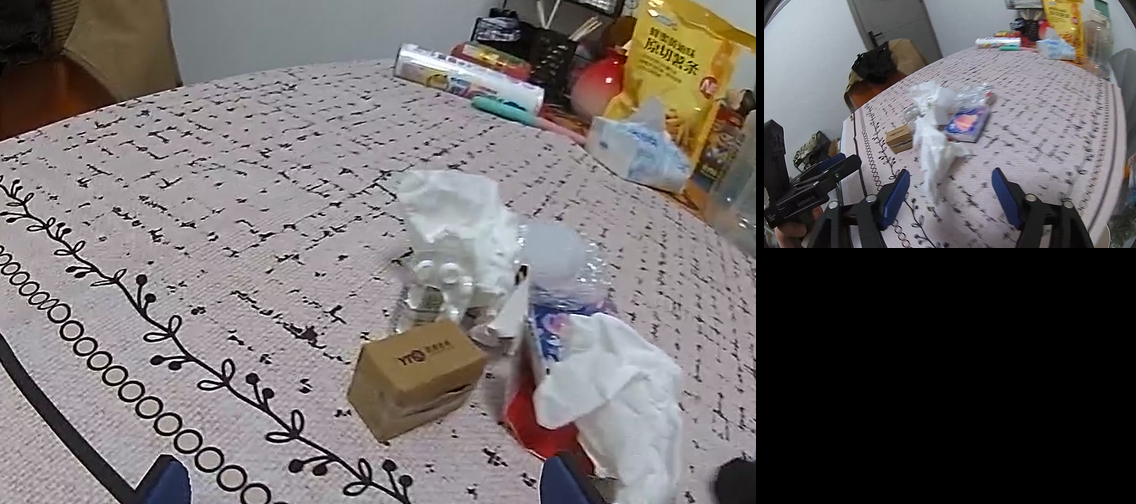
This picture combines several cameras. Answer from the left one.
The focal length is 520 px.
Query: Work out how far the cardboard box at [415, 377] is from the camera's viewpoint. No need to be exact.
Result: It's 19 centimetres away.
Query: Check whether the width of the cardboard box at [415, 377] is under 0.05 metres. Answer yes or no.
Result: Yes.
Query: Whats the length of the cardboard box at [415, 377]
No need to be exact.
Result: Probably 6 centimetres.
